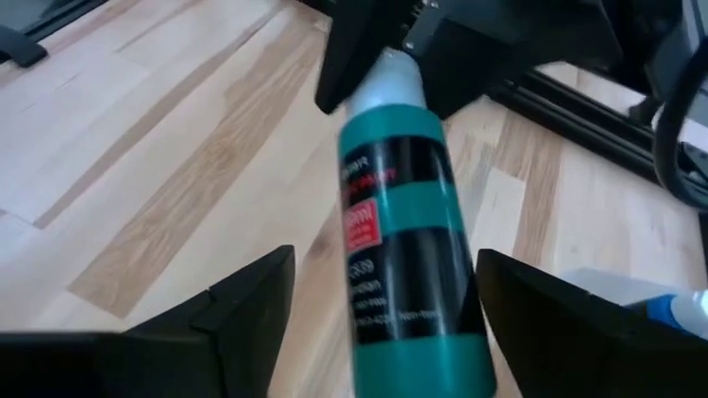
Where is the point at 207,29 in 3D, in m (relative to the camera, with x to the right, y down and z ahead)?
(-0.163, -0.192, 0.397)

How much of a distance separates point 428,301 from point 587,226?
39.5 cm

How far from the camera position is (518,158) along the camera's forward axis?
1.363 feet

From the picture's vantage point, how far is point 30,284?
0.24m

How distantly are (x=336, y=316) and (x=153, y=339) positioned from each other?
0.25 meters

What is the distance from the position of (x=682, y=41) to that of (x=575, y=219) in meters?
0.32

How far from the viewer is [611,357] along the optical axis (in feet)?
0.19

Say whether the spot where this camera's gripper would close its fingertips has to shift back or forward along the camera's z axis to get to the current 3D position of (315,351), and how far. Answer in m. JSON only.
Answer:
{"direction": "forward", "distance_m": 0.157}

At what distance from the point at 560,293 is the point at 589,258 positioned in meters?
0.36

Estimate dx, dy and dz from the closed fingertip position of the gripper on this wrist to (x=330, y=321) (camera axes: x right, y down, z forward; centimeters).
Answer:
(-2.9, 7.4, 17.0)

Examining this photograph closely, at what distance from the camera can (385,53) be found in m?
0.11

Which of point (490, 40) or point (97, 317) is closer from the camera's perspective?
point (490, 40)

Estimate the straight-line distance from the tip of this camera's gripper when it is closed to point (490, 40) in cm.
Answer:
7.9

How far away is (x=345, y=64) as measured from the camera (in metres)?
0.10

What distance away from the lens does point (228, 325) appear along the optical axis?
2.51 inches

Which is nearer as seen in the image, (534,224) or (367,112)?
(367,112)

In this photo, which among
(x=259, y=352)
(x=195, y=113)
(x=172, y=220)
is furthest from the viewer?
(x=195, y=113)

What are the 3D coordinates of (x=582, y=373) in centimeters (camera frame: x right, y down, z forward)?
(4.1, 3.1, 6.4)

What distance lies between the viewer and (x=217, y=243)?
0.943 feet

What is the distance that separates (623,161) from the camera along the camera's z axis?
44.8 cm

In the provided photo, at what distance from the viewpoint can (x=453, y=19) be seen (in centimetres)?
13.0

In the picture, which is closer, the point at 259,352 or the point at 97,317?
the point at 259,352

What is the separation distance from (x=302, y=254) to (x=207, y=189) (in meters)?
0.10

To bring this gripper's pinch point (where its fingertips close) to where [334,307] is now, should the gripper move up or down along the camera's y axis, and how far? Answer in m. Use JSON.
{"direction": "down", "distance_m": 0.066}

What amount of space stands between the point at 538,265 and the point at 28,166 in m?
0.45

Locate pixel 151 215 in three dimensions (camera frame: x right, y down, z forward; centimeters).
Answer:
(-16.2, 1.1, 28.5)

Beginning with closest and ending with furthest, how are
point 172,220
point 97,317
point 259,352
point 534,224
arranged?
point 259,352 < point 97,317 < point 172,220 < point 534,224
